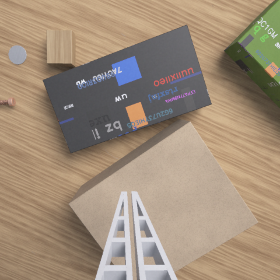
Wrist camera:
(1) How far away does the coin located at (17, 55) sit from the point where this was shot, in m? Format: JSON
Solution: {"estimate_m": 0.296}
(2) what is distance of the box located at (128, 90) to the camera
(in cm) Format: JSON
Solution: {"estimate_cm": 27.4}
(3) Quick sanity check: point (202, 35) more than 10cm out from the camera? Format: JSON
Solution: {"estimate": true}
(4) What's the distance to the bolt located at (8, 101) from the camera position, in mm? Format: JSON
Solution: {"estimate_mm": 294}
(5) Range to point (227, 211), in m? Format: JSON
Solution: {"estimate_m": 0.259}
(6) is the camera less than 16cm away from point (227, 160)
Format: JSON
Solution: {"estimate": false}
